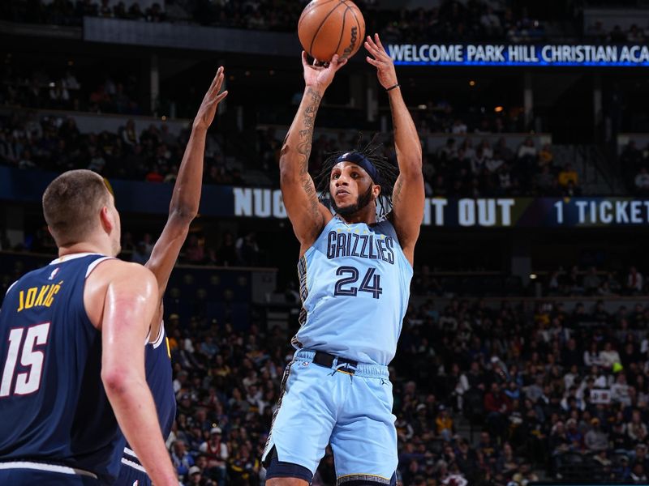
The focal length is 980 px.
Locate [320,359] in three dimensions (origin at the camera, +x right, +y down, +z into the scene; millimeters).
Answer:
(-20, 649, 5441)

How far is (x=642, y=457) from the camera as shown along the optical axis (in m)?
17.6

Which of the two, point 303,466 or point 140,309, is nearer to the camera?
point 140,309

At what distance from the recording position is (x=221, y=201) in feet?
82.0

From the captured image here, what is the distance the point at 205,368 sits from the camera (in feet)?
61.1

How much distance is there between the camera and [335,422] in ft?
17.7

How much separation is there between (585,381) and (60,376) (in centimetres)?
1879

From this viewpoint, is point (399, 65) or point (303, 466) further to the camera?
point (399, 65)

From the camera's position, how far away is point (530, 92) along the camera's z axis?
104 feet

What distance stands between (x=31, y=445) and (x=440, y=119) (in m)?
28.1

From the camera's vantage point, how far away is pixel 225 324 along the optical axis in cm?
2316

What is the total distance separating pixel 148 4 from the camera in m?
29.5

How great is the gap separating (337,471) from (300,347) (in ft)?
2.42

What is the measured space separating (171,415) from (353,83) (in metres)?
28.1

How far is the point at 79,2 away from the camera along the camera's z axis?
2691 centimetres

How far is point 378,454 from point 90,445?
2479 millimetres

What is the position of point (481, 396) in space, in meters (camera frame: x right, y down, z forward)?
(3.19, 3.12, 19.83)

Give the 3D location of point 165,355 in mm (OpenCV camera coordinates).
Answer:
(-673, 476, 4137)

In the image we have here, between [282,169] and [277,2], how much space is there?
25725mm

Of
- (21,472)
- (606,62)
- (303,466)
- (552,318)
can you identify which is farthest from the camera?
(606,62)

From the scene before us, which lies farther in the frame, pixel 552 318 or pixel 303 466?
pixel 552 318

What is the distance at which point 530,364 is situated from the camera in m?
21.3

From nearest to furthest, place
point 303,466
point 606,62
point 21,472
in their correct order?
point 21,472
point 303,466
point 606,62
